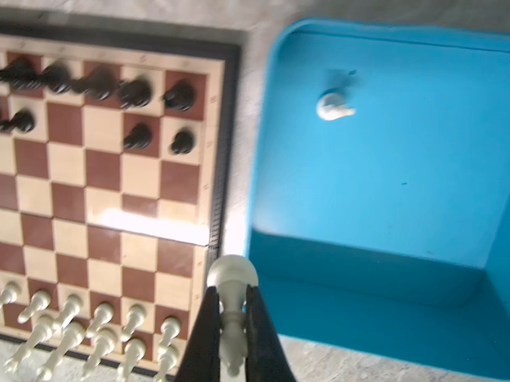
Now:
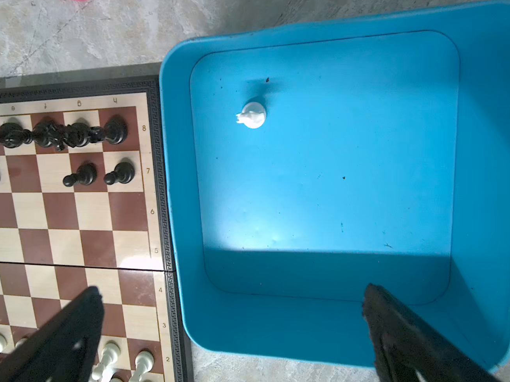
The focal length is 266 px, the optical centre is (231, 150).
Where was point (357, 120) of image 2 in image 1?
[432, 130]
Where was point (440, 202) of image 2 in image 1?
[488, 220]
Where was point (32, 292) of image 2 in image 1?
[57, 247]
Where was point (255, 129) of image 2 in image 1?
[329, 121]
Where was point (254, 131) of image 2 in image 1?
[326, 123]
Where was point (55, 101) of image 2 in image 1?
[115, 51]
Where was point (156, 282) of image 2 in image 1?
[196, 255]
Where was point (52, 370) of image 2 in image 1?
on the gripper
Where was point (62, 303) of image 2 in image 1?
[90, 262]
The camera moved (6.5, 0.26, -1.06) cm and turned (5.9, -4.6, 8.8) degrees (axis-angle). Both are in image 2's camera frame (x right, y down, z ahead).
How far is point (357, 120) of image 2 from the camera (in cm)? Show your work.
In image 1: (432, 130)
Lens distortion: small
Without the rotation = (432, 130) rotated by (-5.9, 4.6, -8.8) degrees = (462, 123)
Disparity in x = 462 - 357 = 105 px
Pixels from centre = 462 - 231 = 231 px
Depth = (focal length * move right - pixels from centre * move ahead) / disparity = (266 * 6.5 - 231 * (-1.06)) / 105 = (1729 - (-244.86)) / 105 = 1973.86 / 105 = 18.8 cm
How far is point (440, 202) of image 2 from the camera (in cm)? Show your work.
In image 1: (488, 220)
Lens distortion: small
Without the rotation = (488, 220) rotated by (-5.9, 4.6, -8.8) degrees = (552, 211)
Disparity in x = 552 - 440 = 112 px
Pixels from centre = 552 - 231 = 321 px
Depth = (focal length * move right - pixels from centre * move ahead) / disparity = (266 * 6.5 - 321 * (-1.06)) / 112 = (1729 - (-340.26)) / 112 = 2069.26 / 112 = 18.5 cm
